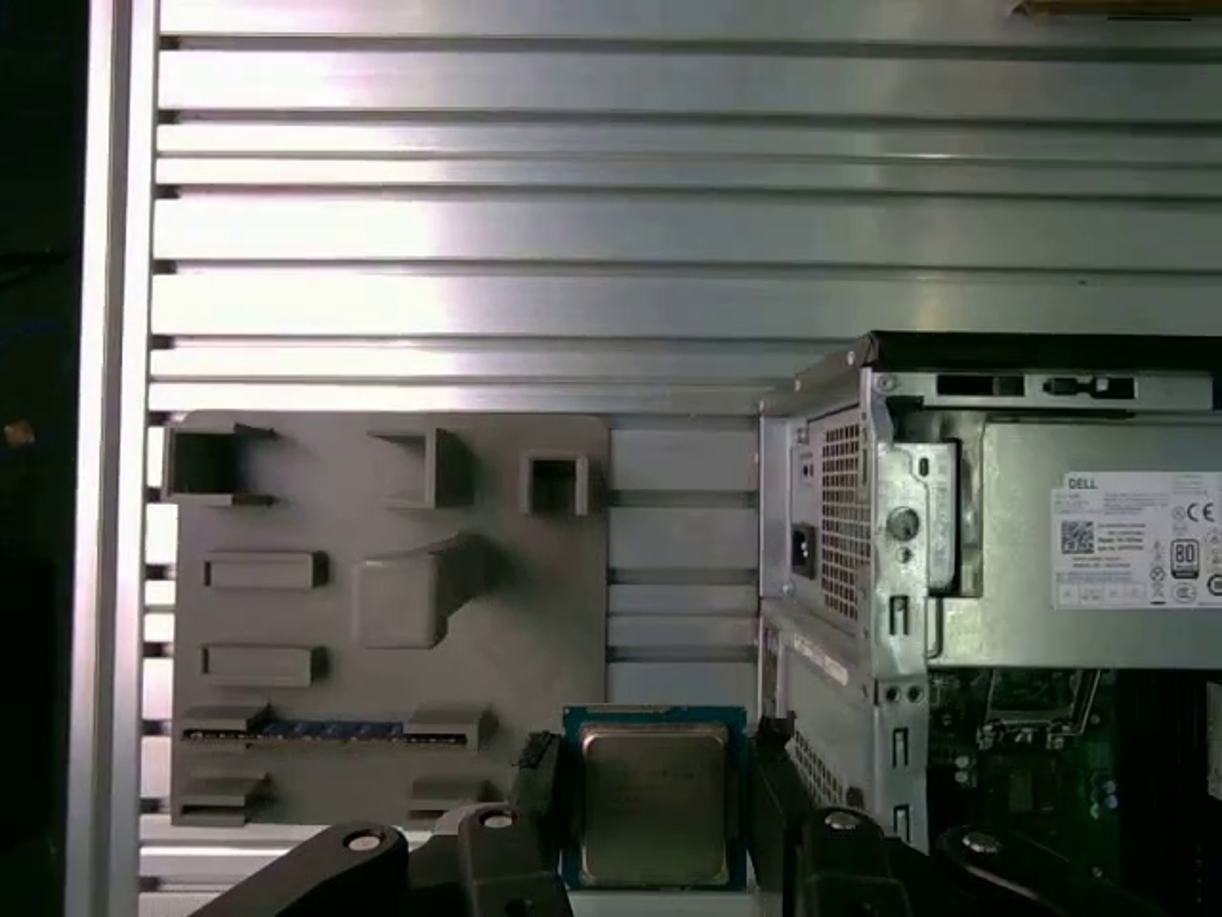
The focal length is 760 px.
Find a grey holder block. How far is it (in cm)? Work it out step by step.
Position in the image: (409, 593)
Endpoints: (421, 549), (421, 648)
Size in pixels = 648 - 549 = 99 px
Real size ≈ 3.2 cm
Depth = focal length * real size / size in pixels = 760 * 3.2 / 99 = 24.6 cm
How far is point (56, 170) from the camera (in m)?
1.260
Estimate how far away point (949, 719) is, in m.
0.372
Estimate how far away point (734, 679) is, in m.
0.389
